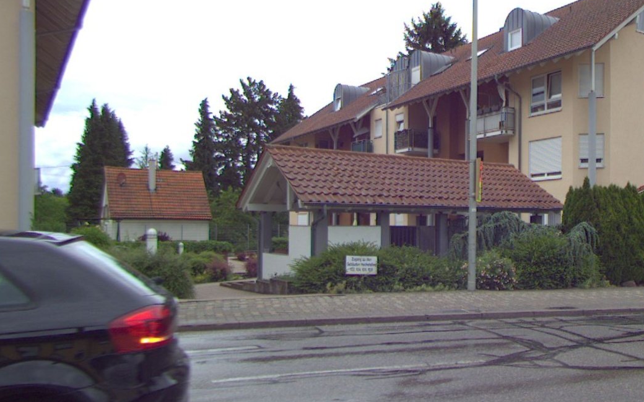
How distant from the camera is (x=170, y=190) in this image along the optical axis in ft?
184

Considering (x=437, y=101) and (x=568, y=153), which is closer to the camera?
(x=568, y=153)

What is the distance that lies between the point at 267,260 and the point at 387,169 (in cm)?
419

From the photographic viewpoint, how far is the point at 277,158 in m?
15.6

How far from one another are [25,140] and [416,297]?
35.6 ft

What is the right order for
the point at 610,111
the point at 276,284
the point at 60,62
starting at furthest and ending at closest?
the point at 60,62 → the point at 610,111 → the point at 276,284

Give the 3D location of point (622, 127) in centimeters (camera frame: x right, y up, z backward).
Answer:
(1235, 297, -2369)

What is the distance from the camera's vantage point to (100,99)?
72.5 meters

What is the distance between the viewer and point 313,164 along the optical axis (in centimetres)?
1573

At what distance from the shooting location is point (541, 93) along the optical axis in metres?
25.4

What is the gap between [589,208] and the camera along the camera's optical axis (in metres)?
15.1

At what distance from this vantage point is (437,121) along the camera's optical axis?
3449cm

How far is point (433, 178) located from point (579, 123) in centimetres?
1036

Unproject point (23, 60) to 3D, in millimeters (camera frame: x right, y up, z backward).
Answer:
(-7207, 3291, -16495)

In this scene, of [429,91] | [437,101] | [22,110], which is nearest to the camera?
[22,110]

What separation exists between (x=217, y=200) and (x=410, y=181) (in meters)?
52.2

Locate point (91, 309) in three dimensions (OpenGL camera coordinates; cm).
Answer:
(-151, -70, -437)

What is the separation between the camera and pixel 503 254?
13.6 meters

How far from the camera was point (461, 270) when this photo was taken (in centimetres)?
1441

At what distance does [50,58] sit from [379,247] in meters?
19.2

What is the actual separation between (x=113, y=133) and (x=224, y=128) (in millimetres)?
12471

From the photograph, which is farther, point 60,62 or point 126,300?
point 60,62

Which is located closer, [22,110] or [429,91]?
[22,110]
